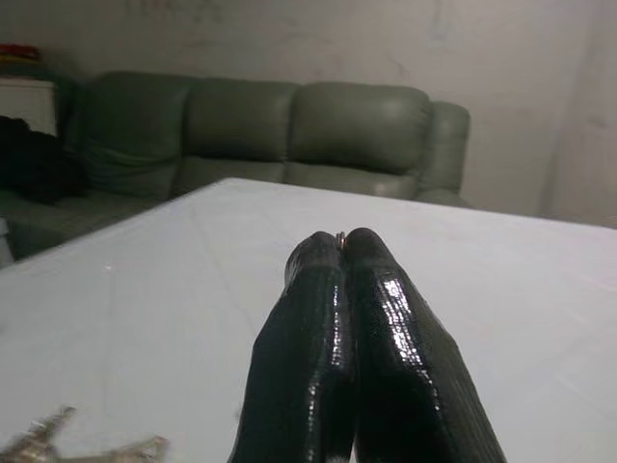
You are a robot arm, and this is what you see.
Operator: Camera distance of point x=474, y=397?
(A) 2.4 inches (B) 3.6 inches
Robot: (A)
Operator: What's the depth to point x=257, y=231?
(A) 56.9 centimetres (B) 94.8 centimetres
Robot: (A)
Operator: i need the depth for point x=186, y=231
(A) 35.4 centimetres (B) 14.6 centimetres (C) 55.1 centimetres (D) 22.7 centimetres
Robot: (C)
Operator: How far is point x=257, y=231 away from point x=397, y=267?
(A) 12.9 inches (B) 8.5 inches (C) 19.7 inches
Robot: (C)
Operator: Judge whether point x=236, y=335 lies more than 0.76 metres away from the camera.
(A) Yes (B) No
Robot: (B)
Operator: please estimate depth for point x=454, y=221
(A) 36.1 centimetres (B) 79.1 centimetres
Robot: (B)
